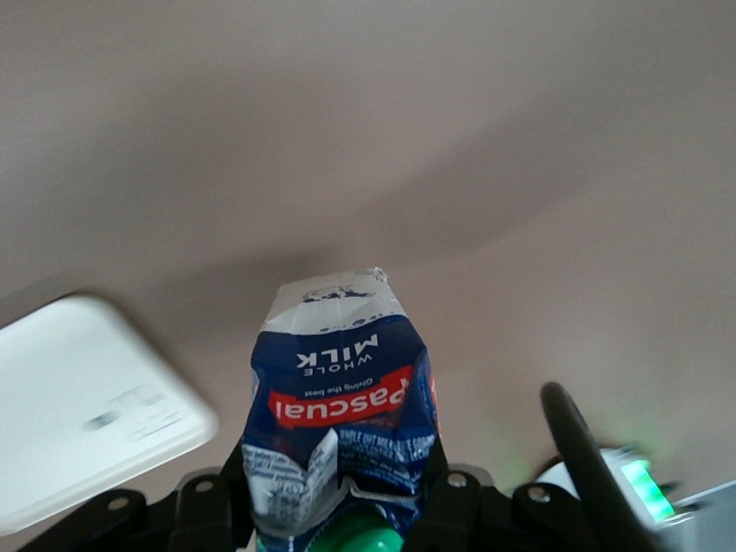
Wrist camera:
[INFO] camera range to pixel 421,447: 0.115 m
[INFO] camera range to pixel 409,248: 0.433 m
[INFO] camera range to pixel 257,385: 0.128 m
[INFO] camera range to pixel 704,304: 0.521 m
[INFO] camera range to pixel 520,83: 0.370 m
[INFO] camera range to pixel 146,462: 0.514 m
